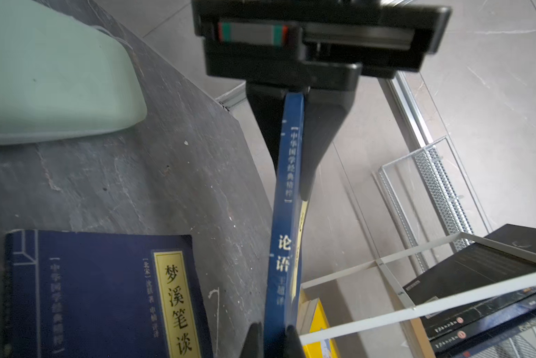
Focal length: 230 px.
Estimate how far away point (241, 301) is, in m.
0.32
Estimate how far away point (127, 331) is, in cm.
15.2
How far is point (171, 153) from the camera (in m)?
0.30
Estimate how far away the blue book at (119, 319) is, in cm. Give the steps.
Physical size ≈ 13.3 cm
Edge pixels: (4, 319), (206, 319)
Apparent size = 206 - 4 = 202 px
Distance from the camera = focal length × physical size / apparent size = 230 × 13.3 / 202 = 15.1 cm
